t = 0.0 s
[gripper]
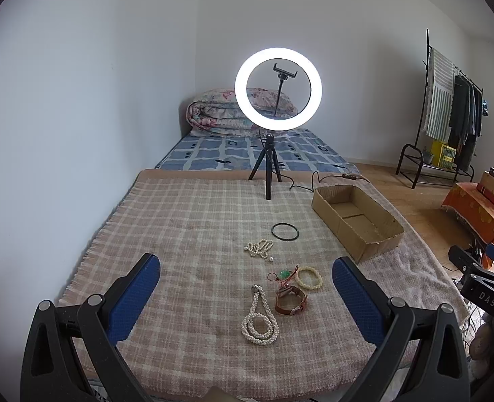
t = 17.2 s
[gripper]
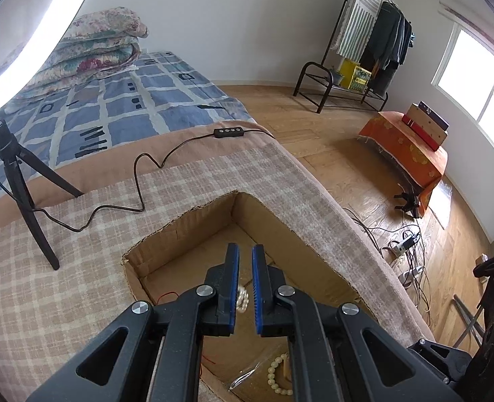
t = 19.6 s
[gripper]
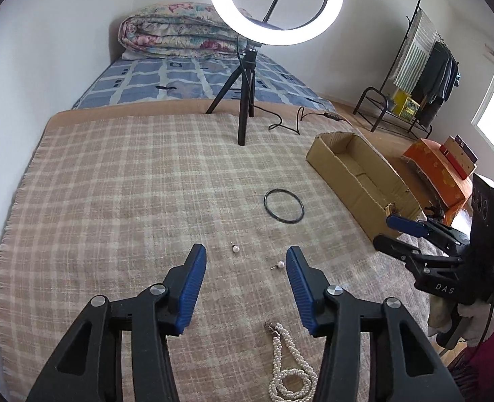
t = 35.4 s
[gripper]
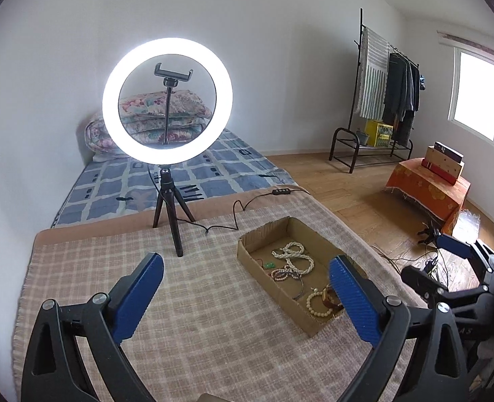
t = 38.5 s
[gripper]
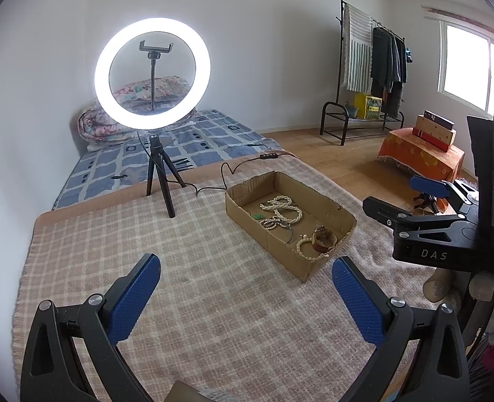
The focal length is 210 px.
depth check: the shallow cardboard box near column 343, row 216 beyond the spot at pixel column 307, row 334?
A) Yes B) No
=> A
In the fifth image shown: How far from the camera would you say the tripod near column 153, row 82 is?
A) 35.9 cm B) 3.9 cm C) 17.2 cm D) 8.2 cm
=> A
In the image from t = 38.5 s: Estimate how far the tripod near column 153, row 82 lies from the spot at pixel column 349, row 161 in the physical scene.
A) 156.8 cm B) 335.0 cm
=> A
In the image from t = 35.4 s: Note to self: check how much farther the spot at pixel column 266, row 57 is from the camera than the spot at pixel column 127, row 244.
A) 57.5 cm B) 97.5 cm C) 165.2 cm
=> B
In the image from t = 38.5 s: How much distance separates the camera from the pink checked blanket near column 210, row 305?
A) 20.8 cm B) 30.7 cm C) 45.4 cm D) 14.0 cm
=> B
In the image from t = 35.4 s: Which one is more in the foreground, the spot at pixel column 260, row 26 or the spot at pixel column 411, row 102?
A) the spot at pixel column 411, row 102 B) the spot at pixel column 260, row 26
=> B
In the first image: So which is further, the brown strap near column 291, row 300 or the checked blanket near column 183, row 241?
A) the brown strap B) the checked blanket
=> B
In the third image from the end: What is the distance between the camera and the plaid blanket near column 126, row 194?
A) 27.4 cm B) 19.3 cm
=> A
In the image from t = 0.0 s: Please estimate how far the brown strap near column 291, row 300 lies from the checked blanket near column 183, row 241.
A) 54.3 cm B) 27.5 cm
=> B
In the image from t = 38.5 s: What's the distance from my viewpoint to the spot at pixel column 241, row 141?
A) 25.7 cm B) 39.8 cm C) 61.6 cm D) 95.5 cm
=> D
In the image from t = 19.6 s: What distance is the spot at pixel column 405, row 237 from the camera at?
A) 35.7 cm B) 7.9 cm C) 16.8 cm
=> A
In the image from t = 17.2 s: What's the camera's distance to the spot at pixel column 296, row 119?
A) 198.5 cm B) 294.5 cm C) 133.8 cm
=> C
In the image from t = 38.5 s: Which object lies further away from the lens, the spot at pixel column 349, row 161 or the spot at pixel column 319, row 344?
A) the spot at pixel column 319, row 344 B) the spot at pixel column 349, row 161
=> B
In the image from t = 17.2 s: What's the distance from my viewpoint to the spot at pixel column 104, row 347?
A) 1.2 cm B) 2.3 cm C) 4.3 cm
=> C
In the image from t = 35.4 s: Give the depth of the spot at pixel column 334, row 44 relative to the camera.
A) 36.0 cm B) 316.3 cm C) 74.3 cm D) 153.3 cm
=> D
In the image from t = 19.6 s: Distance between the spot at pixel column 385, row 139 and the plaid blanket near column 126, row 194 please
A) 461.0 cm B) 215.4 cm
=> B
